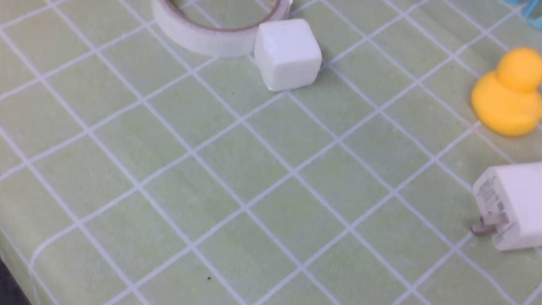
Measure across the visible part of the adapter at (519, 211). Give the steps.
Real size ≈ 5.0 cm
Edges: (519, 164), (519, 248)
Size in pixels = 248 - 164 = 84 px
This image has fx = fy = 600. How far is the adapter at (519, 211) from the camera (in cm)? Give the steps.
Distance = focal length * real size / size in pixels = 600 * 5.0 / 84 = 35.7 cm
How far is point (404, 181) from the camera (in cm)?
37.9
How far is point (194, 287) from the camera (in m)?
0.33
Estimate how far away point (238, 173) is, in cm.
36.6
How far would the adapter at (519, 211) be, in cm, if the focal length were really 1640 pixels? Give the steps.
Distance = focal length * real size / size in pixels = 1640 * 5.0 / 84 = 97.6 cm
